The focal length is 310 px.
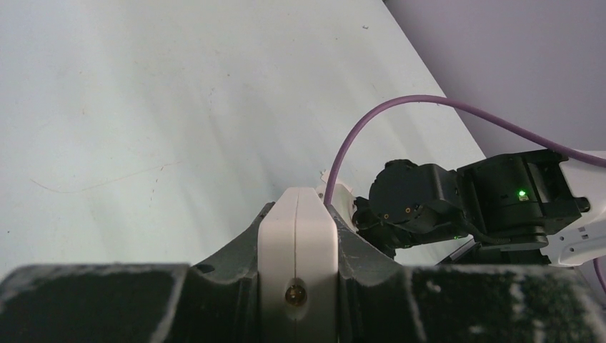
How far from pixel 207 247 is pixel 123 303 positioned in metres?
0.398

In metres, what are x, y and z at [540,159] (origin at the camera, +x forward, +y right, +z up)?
(0.273, 0.211, 0.011)

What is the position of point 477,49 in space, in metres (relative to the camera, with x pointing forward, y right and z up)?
(0.787, 0.445, 0.316)

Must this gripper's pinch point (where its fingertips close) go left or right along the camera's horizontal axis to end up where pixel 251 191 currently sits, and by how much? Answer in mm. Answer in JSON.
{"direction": "left", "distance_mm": 80}

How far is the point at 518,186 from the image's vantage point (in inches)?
10.51

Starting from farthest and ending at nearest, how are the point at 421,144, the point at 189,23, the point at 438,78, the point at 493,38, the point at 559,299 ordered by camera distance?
the point at 438,78 > the point at 493,38 > the point at 421,144 > the point at 189,23 > the point at 559,299

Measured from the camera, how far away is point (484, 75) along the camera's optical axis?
31.08 inches

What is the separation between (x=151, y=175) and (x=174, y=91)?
0.150 meters

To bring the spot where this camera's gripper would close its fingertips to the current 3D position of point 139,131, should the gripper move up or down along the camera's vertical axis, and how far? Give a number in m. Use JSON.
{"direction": "up", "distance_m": 0.076}

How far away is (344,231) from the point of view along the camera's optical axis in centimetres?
10.5

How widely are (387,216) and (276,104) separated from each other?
0.348m

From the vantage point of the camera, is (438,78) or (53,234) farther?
(438,78)

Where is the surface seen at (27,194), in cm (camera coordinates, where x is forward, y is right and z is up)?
(34.6, -31.6, -2.6)

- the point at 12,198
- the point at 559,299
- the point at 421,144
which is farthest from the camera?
the point at 421,144

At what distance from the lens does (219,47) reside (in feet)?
1.838

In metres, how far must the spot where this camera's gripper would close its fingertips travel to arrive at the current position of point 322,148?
0.419

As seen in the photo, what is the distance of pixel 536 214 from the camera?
0.831ft

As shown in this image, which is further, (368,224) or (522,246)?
(368,224)

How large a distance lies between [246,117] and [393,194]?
0.320 meters

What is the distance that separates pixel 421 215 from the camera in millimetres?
265

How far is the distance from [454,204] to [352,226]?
13.4 centimetres

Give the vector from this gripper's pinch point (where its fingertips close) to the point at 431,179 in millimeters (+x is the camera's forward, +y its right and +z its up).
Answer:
(110, 109, 12)

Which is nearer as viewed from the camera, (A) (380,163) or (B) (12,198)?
(B) (12,198)

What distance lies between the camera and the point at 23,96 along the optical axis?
38.8 cm

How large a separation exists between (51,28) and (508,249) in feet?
2.101

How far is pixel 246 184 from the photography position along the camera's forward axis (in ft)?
1.533

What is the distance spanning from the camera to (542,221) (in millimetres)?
256
